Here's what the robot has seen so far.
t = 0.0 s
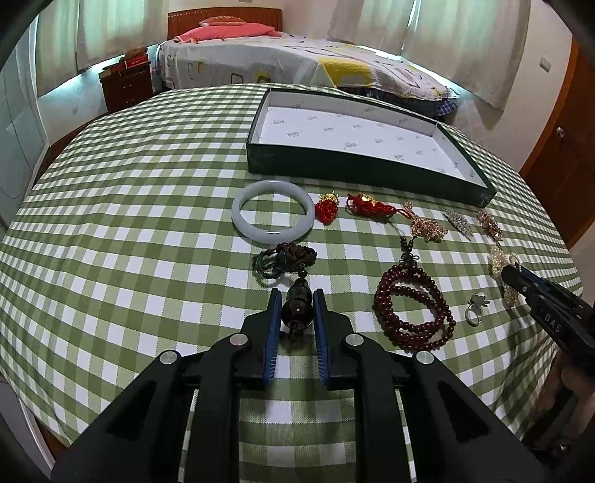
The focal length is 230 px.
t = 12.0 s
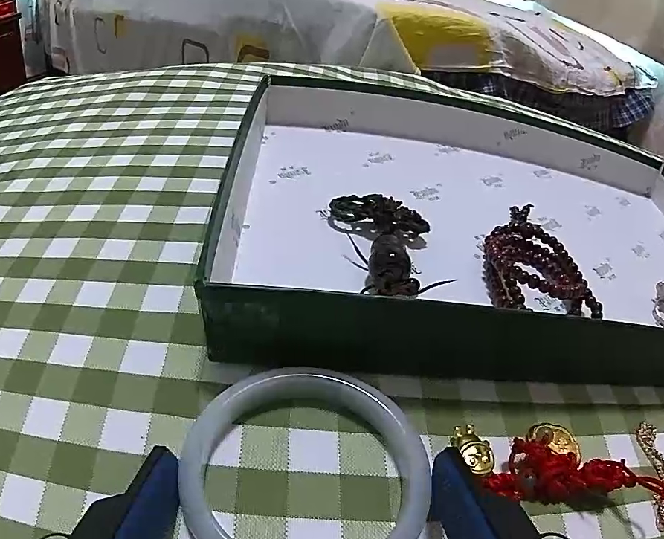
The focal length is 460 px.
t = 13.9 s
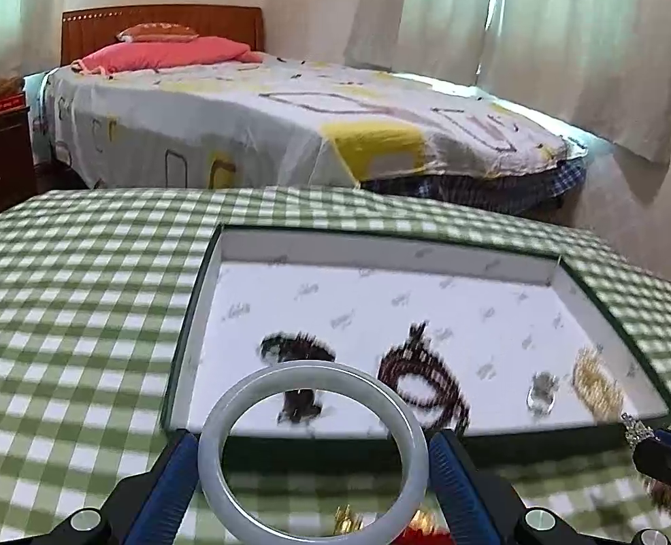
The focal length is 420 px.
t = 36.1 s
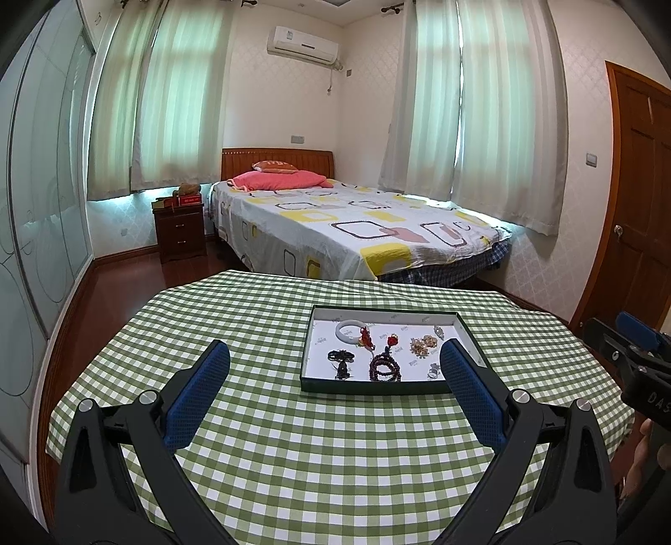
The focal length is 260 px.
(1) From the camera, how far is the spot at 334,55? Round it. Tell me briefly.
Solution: About 90 inches from the camera.
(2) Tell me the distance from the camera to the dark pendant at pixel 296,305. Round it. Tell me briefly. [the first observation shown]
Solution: 4 inches or so.
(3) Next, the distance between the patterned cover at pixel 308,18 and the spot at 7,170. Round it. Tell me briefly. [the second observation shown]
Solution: Looks like 17 inches.
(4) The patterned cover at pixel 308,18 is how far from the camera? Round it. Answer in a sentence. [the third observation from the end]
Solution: The patterned cover at pixel 308,18 sits about 21 inches away.
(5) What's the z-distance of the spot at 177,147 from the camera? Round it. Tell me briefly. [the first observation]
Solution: Somewhere near 10 inches.
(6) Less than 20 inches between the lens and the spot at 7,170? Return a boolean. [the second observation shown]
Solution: true
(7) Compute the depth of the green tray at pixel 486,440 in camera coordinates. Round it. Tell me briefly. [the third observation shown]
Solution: Looks like 7 inches.
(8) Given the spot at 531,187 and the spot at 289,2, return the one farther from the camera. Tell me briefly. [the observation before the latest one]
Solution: the spot at 289,2
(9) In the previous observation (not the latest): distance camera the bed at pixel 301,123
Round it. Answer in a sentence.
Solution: It's about 23 inches away.
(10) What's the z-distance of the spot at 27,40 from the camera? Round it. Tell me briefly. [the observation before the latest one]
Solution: 57 inches.
